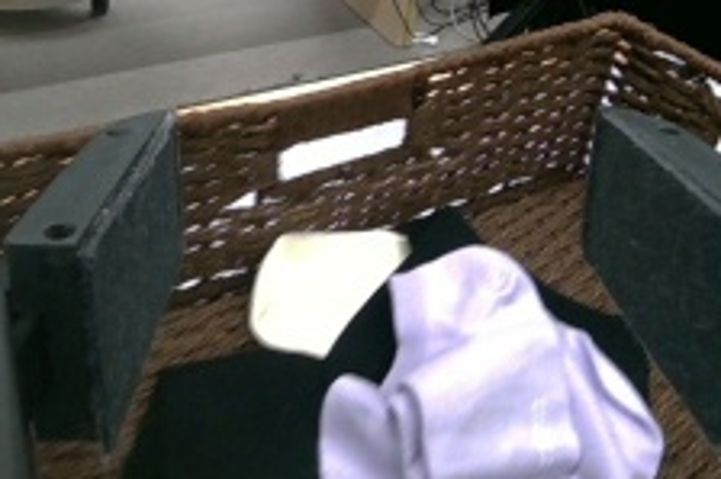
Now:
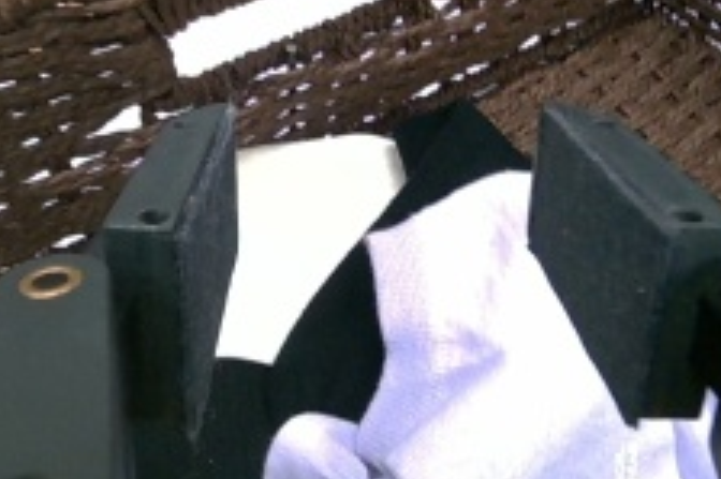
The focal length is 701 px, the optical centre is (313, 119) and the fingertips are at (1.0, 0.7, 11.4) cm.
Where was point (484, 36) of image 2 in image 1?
[464, 178]
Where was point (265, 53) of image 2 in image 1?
[329, 170]
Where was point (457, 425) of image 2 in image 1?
[443, 371]
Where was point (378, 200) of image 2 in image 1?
[391, 266]
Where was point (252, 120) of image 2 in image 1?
[317, 212]
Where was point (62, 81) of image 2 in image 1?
[219, 171]
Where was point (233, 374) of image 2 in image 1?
[302, 364]
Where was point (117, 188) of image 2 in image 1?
[234, 244]
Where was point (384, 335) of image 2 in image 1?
[397, 335]
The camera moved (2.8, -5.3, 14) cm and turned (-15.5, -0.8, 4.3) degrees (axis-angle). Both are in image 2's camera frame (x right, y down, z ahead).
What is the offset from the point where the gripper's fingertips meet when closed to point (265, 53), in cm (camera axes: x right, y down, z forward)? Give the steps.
In image 1: (329, 170)
Lens distortion: small
Without the rotation = (329, 170) rotated by (15.5, 0.8, -4.3) degrees = (336, -23)
Disparity in y = -23 - 53 = -76 px
Pixels from centre = -23 - 119 = -142 px
Depth = (focal length * move down - pixels from centre * move ahead) / disparity = (701 * (-5.3) - (-142) * 14) / (-76) = (-3715.3 - (-1988)) / (-76) = -1727.3 / (-76) = 22.7 cm
Right of the camera = (x - centre x) * depth / focal length = (265 - 313) * 22.7 / 701 = -1.6 cm
Down from the camera = (y - centre y) * depth / focal length = (53 - 119) * 22.7 / 701 = -2.1 cm
Offset = (right, down, depth) - fingertips = (-1.6, -2.1, 22.7) - (1.0, 0.7, 11.4) = (-2.6, -2.8, 11.3) cm
Between the fingers? no
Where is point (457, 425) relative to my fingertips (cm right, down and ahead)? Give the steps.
In image 1: (443, 371)
Lens distortion: small
Without the rotation = (443, 371) rotated by (15.5, 0.8, -4.3) degrees = (456, 162)
Disparity in y = 162 - 425 = -263 px
Pixels from centre = 162 - 119 = 43 px
Depth = (focal length * move down - pixels from centre * move ahead) / disparity = (701 * (-5.3) - 43 * 14) / (-263) = (-3715.3 - 602) / (-263) = -4317.3 / (-263) = 16.4 cm
Right of the camera = (x - centre x) * depth / focal length = (457 - 313) * 16.4 / 701 = 3.4 cm
Down from the camera = (y - centre y) * depth / focal length = (425 - 119) * 16.4 / 701 = 7.2 cm
Offset = (right, down, depth) - fingertips = (3.4, 7.2, 16.4) - (1.0, 0.7, 11.4) = (2.4, 6.5, 5.0) cm
Between the fingers? no
